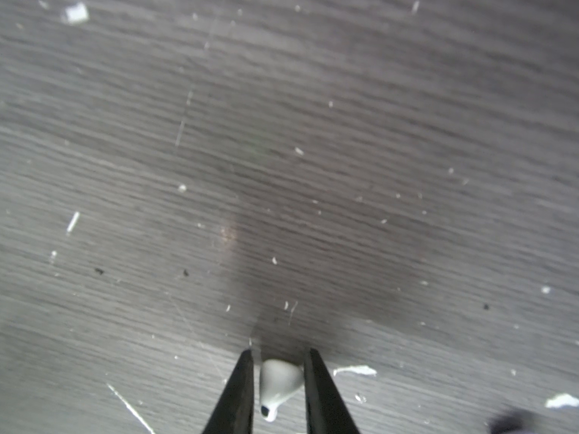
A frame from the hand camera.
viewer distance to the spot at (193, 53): 6.4 centimetres
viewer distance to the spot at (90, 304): 9.6 centimetres
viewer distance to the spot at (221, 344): 9.8 centimetres
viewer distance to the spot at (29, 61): 6.7 centimetres
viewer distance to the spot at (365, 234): 7.8 centimetres
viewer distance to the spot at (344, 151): 7.0 centimetres
